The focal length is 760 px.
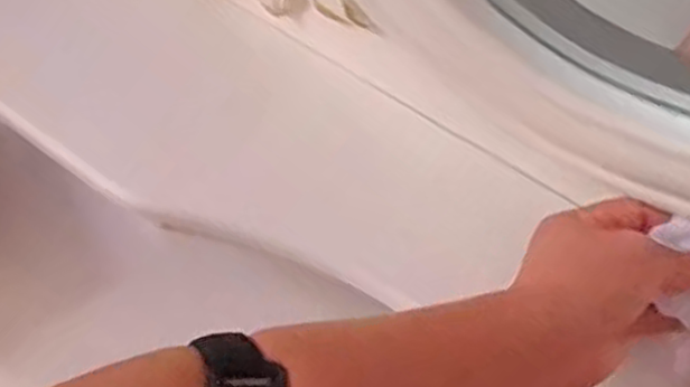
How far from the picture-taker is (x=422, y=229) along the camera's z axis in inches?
25.83

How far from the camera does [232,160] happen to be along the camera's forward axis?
1.968 feet

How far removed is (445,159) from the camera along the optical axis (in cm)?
63.7

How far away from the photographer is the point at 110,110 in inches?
21.17

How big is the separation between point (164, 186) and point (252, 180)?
7.4 cm

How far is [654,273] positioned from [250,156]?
33.0cm

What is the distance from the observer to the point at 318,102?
596 millimetres

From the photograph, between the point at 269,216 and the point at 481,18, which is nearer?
the point at 481,18

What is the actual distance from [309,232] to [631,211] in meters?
0.300

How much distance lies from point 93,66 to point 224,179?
0.455ft

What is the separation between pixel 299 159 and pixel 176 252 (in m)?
0.132

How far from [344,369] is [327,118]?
352 mm

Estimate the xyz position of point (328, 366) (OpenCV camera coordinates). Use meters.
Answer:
(-0.007, 0.063, 0.277)

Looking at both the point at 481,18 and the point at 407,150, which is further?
the point at 407,150

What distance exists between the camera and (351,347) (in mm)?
283

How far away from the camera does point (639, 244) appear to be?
1.180 ft

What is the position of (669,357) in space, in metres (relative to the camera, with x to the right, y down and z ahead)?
(0.155, 0.082, 0.407)

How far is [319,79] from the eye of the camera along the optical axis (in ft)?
1.926

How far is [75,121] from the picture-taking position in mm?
536

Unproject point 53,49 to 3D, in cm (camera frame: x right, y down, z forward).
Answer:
(-21.7, -10.7, 54.0)
